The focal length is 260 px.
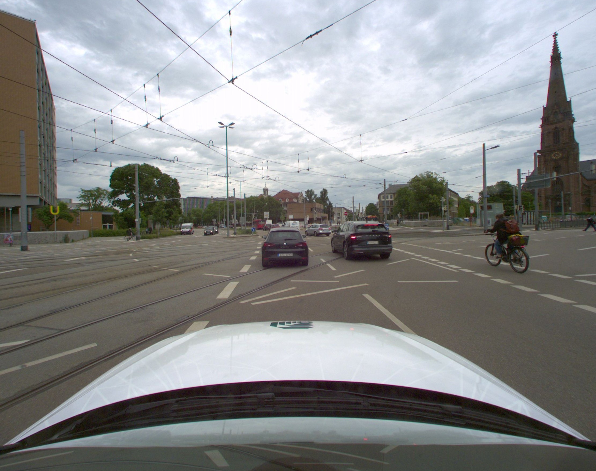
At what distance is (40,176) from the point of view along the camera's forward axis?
1922 inches

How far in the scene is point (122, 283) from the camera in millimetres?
7082

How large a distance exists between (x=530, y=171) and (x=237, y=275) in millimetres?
35773

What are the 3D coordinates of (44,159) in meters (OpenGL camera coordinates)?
(-55.65, 16.41, -53.86)

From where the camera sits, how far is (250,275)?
7.99 metres

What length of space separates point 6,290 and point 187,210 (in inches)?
3024

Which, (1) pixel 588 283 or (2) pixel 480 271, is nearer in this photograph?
(1) pixel 588 283

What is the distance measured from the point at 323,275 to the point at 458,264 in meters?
4.90

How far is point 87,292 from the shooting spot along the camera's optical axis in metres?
6.12

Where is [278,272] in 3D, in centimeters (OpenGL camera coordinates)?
(-64, -115, -830)

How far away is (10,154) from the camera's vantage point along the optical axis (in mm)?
41259

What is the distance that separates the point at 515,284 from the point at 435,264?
295 cm

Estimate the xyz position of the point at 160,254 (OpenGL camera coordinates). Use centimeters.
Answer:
(-784, -103, -1454)

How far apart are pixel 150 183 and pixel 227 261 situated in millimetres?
70025

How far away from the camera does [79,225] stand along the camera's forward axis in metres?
51.0

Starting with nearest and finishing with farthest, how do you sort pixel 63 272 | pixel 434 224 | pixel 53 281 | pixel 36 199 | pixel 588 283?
pixel 588 283
pixel 53 281
pixel 63 272
pixel 36 199
pixel 434 224

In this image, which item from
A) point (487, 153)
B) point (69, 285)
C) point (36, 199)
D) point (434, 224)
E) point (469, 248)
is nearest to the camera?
point (69, 285)

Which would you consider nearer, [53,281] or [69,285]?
[69,285]

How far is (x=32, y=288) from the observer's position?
6638 millimetres

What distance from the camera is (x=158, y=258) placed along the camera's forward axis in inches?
490

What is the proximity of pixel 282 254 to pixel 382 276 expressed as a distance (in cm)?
324

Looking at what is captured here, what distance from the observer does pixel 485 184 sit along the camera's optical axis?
2690 cm

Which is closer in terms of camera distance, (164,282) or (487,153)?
(164,282)
